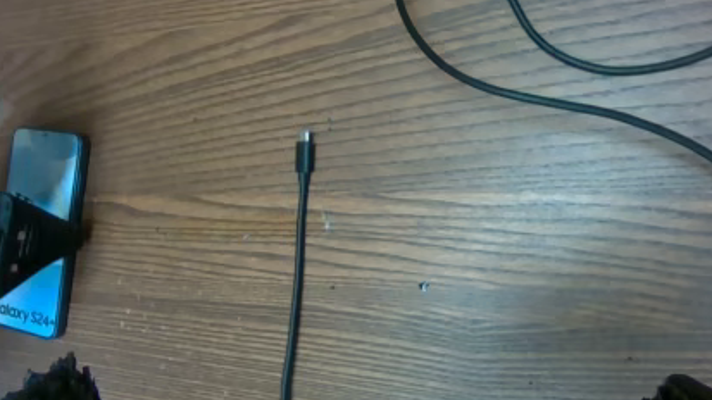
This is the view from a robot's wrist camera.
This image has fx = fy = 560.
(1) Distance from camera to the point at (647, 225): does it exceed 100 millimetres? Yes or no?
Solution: Yes.
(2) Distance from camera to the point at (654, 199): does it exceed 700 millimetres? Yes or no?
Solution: No.
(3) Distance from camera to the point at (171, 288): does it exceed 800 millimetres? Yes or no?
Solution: No.
